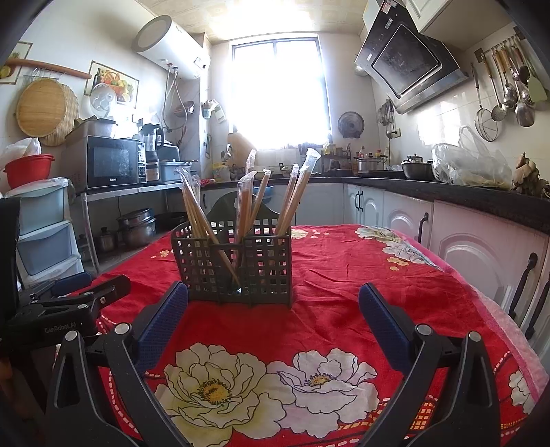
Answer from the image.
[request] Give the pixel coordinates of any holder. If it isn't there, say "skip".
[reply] (237, 261)
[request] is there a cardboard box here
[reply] no
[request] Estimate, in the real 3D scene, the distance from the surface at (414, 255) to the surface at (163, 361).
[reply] 48.9 cm
